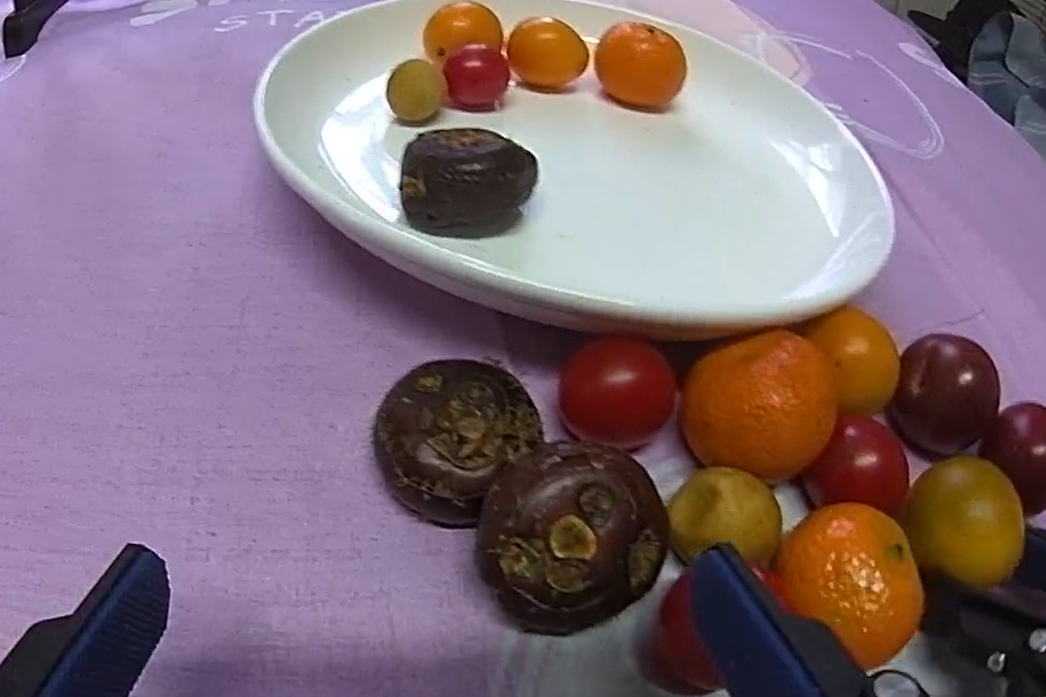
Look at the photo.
If the camera pans right, does the white plate seen at [732, 209] leave the frame later or earlier than whatever is at the centre right now? Answer in JSON.
=> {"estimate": "later"}
If the image is revealed gradually from the bottom up, which of the dark brown fruit seen at [571, 524] or the small red tomato seen at [618, 384] appears first? Answer in JSON.
=> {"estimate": "the dark brown fruit"}
